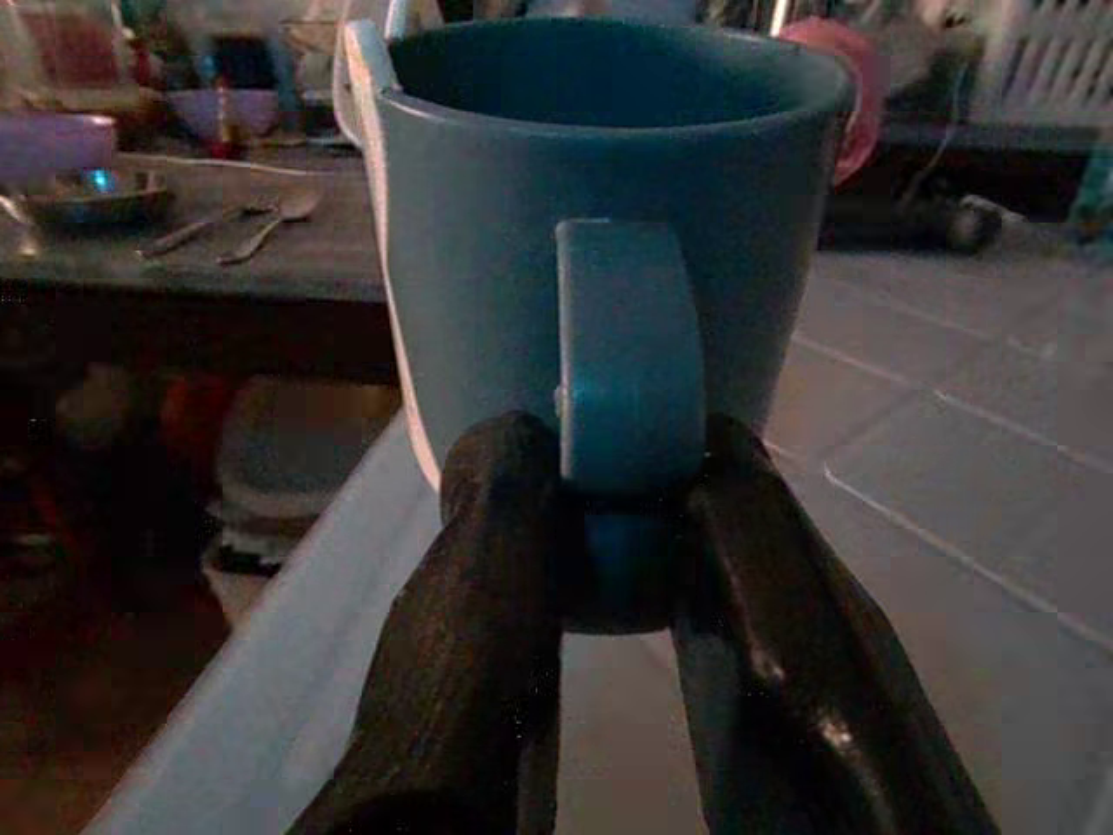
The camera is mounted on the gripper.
Looking at the picture, is the mug down or up from the handle? Just say which.

Up.

In terms of width, is the handle smaller than 3cm? Return a boolean.

True

